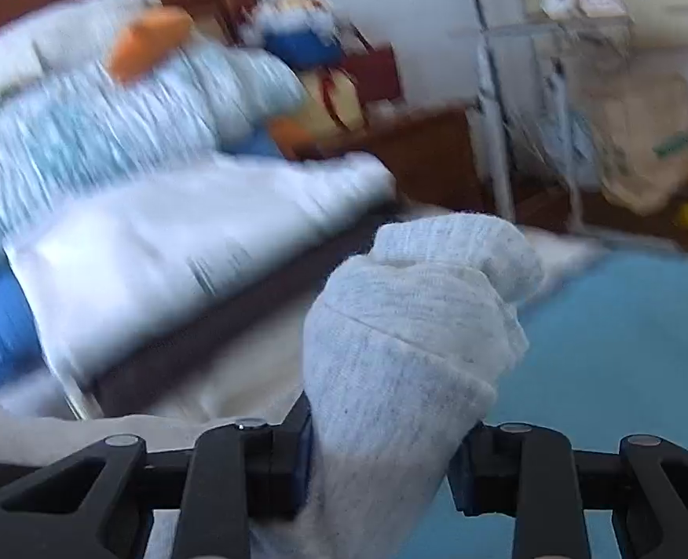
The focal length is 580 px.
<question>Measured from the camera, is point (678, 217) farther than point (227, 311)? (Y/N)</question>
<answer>Y</answer>
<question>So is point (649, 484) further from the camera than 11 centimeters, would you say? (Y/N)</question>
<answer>N</answer>
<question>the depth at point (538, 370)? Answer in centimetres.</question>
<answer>The distance from the camera to point (538, 370) is 44.9 centimeters.</answer>
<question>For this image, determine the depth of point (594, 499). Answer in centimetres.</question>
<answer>In this image, the depth of point (594, 499) is roughly 9.2 centimeters.</answer>
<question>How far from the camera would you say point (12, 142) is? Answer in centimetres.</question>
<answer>In camera coordinates, point (12, 142) has a depth of 65.7 centimeters.</answer>
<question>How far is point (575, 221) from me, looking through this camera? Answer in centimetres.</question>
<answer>The camera is separated from point (575, 221) by 162.3 centimeters.</answer>
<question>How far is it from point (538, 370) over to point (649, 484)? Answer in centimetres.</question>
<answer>The distance separating point (538, 370) and point (649, 484) is roughly 38.9 centimeters.</answer>
